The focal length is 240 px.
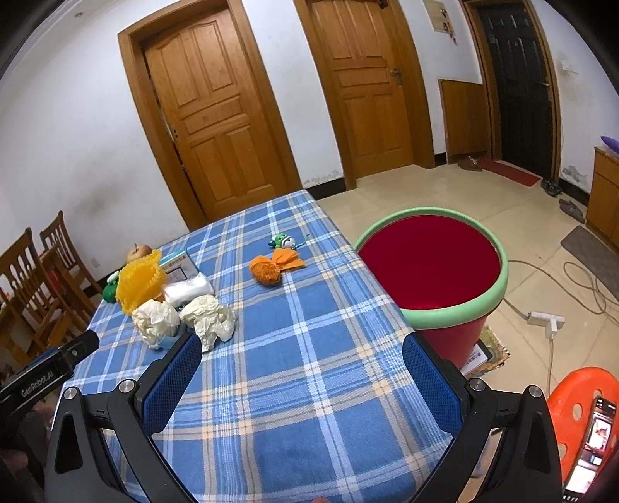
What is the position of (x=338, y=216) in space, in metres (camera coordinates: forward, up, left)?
(1.598, 0.332, -0.234)

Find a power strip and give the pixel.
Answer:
[546, 319]

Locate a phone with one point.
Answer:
(595,438)

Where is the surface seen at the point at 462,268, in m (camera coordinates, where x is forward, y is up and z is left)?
(0.369, -0.007, -0.289)

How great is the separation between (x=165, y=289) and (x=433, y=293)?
490mm

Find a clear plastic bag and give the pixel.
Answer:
[188,290]

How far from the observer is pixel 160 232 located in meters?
1.727

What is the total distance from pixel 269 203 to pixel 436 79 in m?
2.222

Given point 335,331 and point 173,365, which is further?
point 335,331

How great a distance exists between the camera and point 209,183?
1.885 m

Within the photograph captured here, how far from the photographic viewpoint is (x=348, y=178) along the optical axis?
1.865 metres

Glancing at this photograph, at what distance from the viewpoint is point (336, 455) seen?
4.96 inches

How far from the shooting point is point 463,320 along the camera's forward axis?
198 millimetres

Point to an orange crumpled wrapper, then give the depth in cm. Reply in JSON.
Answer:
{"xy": [267, 269], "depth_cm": 29.0}

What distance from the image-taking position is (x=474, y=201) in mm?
1328

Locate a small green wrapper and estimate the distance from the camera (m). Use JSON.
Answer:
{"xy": [282, 241], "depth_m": 0.348}

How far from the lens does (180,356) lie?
3.40 inches

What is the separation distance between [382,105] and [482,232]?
205.3 cm

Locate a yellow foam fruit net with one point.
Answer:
[140, 282]

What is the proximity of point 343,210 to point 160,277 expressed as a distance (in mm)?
1521

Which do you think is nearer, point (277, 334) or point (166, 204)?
point (277, 334)

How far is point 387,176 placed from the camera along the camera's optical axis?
197.9 cm

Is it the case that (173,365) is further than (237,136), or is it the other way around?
(237,136)
